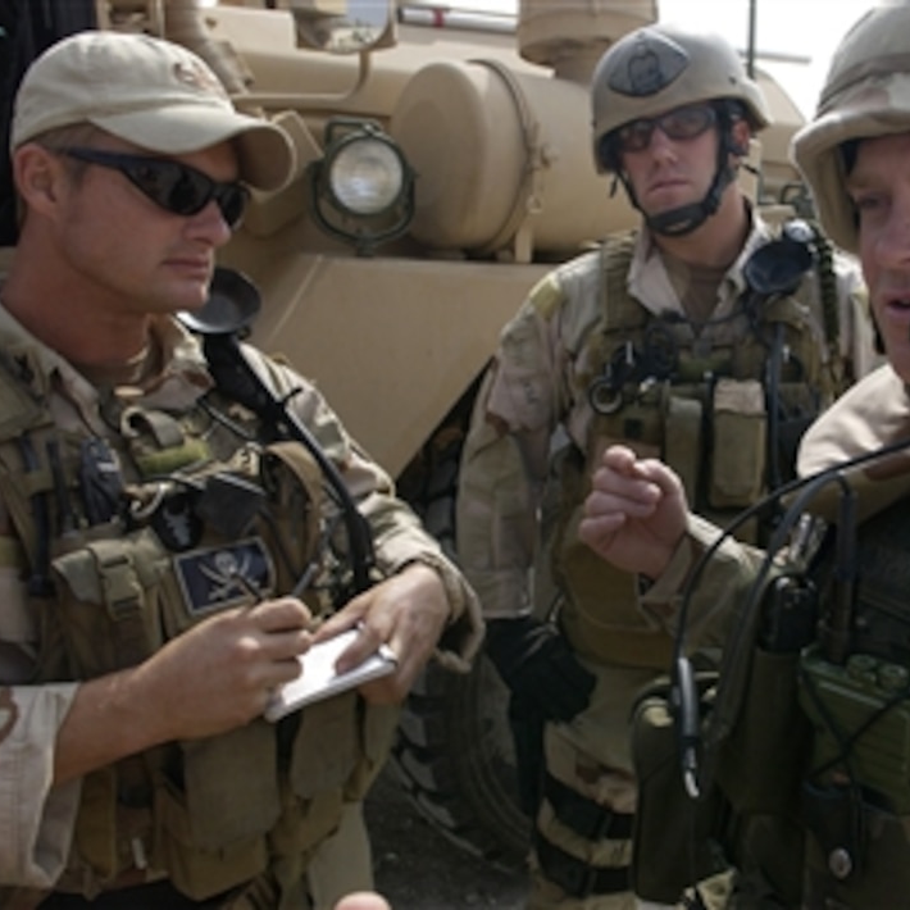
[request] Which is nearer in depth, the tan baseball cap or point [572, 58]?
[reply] the tan baseball cap
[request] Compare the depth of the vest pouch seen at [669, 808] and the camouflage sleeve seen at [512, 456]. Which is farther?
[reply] the camouflage sleeve
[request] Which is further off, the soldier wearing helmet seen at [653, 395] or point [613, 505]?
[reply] the soldier wearing helmet seen at [653, 395]
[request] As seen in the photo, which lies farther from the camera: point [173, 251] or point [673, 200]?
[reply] point [673, 200]
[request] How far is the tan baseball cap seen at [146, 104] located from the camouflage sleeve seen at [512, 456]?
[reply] about 0.77 metres
